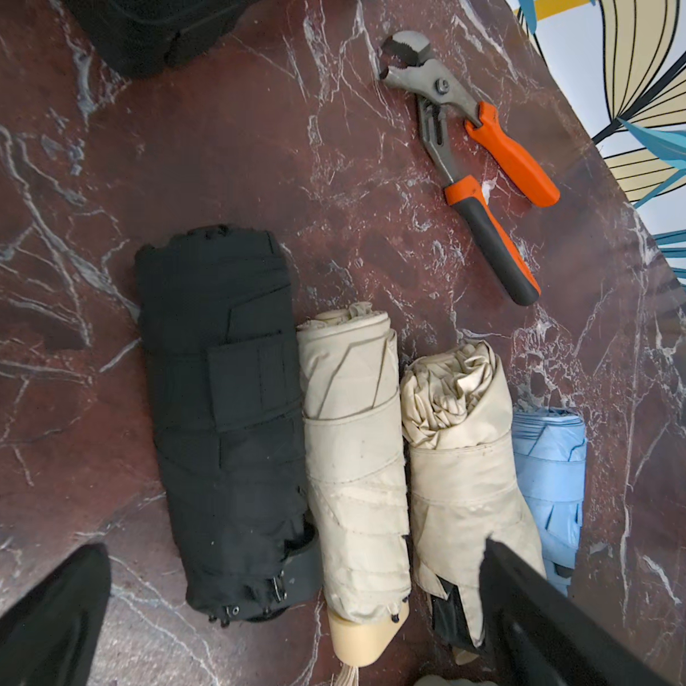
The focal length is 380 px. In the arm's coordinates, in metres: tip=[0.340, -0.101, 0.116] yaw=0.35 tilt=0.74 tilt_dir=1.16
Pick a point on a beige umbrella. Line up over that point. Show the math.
Beige umbrella: pixel (350, 339)
Going straight down, the gripper lands at: (204, 487)
Offset right in the picture ~ 0.061 m
Offset up in the picture ~ 0.054 m
Picture right, in the arm's axes = (cos(yaw), sin(yaw)) = (cos(0.35), sin(0.35)) = (0.939, 0.343)
Picture up, in the arm's axes = (-sin(yaw), cos(yaw)) = (-0.343, 0.939)
Move = offset right * picture right + offset up * picture up = 0.061 * (0.939, 0.343) + 0.054 * (-0.343, 0.939) = (0.039, 0.072) m
New position = tip + move = (0.340, -0.101) + (0.039, 0.072) = (0.379, -0.029) m
Distance to move = sqrt(0.039**2 + 0.072**2) = 0.082 m
Lined up to begin with (within 0.02 m)? 0.082 >= 0.02, so no
